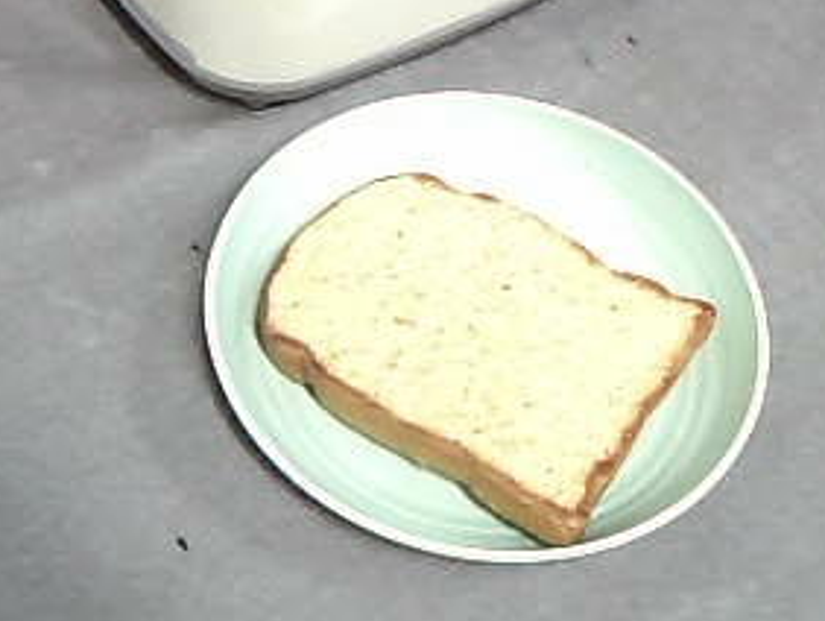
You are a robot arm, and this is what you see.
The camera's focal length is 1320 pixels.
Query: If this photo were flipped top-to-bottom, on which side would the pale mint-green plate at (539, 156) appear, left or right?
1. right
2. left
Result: 1
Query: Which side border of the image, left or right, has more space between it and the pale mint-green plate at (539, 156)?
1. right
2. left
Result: 2
